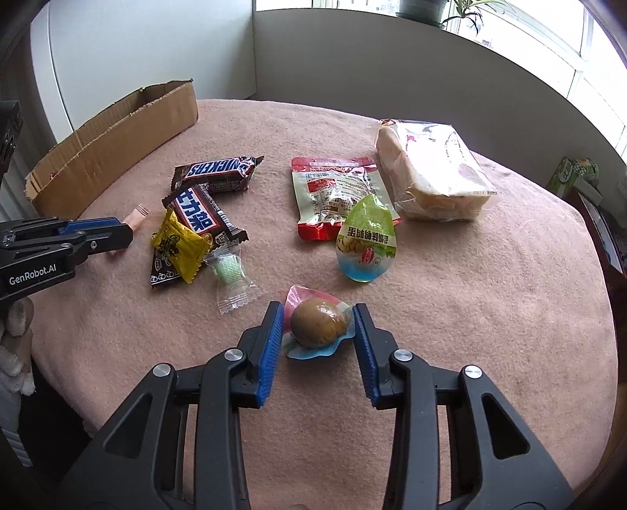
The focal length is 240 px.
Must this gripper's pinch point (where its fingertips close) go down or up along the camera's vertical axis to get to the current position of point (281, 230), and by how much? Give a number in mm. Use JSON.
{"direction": "up", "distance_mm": 48}

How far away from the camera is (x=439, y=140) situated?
0.192 metres

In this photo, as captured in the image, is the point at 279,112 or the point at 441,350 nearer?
the point at 441,350

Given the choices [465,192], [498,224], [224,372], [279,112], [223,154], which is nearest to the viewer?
[224,372]

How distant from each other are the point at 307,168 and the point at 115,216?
7.49 inches

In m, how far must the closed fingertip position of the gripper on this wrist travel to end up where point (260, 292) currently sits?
0.035

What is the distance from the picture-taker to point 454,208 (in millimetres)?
165

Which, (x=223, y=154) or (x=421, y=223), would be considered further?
(x=223, y=154)

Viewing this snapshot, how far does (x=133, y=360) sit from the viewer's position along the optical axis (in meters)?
0.103

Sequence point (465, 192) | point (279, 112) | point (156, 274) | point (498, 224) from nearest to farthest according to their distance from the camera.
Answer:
point (156, 274)
point (465, 192)
point (498, 224)
point (279, 112)

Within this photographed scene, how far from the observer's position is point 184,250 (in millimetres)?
131

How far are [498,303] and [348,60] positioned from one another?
0.728 meters

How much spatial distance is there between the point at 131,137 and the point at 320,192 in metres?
0.233

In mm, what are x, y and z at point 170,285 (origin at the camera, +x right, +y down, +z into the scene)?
(-94, 25, 135)

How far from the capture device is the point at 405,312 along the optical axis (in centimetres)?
13.3

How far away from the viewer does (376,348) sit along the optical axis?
3.21 inches

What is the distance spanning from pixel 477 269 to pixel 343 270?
0.109m

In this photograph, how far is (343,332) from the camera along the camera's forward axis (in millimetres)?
113

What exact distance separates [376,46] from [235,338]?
756 mm

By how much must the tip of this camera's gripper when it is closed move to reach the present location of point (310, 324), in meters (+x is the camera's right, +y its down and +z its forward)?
(-0.003, 0.000, -0.019)

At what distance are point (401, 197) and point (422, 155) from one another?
0.050 meters

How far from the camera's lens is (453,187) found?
0.528 ft

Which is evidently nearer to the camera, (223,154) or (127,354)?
(127,354)

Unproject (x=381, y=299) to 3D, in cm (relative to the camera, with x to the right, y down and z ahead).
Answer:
(4.0, 3.1, 13.8)

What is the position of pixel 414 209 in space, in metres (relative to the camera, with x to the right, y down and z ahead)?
(0.071, -0.027, 0.161)

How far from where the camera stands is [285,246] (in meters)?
0.159

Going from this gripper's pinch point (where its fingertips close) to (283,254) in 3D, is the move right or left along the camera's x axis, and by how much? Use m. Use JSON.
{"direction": "left", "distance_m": 0.021}
